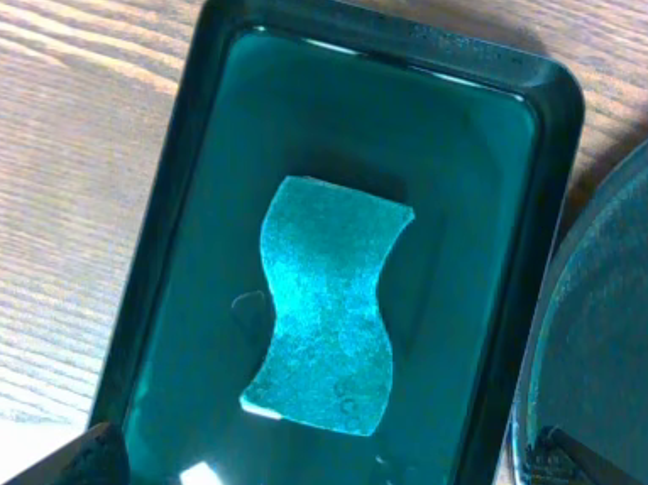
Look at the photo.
> How far in the gripper's pointing direction does the green sponge at (334, 227) lie beyond the fingertips, in centimeters?
~17 cm
